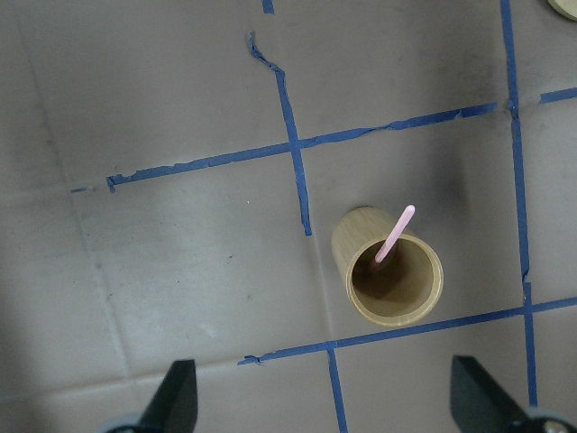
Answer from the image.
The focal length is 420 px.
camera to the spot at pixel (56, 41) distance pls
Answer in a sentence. From where the picture was taken, the spot at pixel (56, 41) is about 421 millimeters away.
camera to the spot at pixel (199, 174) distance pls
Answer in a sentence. From where the picture was taken, the spot at pixel (199, 174) is about 451 millimeters away.
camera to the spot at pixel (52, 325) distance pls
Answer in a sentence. From where the picture was taken, the spot at pixel (52, 325) is about 487 millimeters away.
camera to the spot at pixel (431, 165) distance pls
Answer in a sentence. From where the picture was taken, the spot at pixel (431, 165) is about 452 millimeters away.
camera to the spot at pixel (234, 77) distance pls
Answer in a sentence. From where the picture was taken, the spot at pixel (234, 77) is about 430 millimeters away.
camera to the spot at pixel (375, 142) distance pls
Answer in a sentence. From where the picture was taken, the spot at pixel (375, 142) is about 446 millimeters away.
